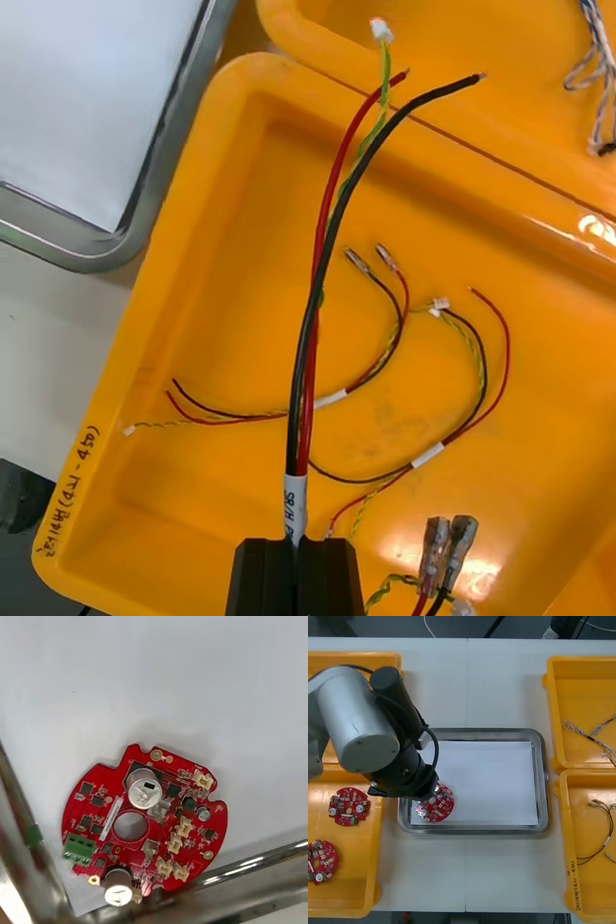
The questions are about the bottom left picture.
Test: the round red circuit board at (143, 823) width greater than 70 mm? Answer: yes
Range to the round red circuit board at (143, 823)? In millimetres, please. Answer: ~173 mm
